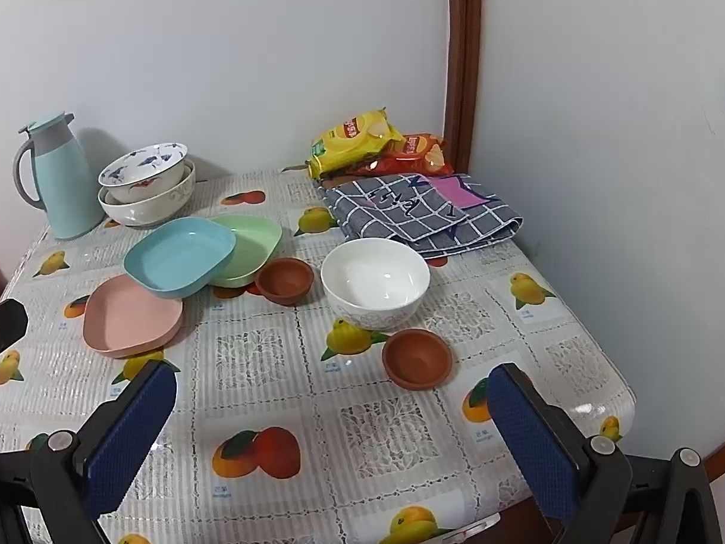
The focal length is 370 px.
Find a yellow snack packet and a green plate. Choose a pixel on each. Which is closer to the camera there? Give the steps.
Yellow snack packet: at (361, 137), depth ≈ 64.0 cm
Green plate: at (256, 233), depth ≈ 55.9 cm
Depths: 55.9 < 64.0
Closer to the camera: green plate
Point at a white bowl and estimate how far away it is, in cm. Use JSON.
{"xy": [375, 281], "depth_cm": 45.3}
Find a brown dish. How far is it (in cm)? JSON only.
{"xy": [418, 359], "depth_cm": 36.9}
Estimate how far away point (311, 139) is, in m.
0.763
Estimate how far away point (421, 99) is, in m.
0.768
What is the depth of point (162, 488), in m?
0.263
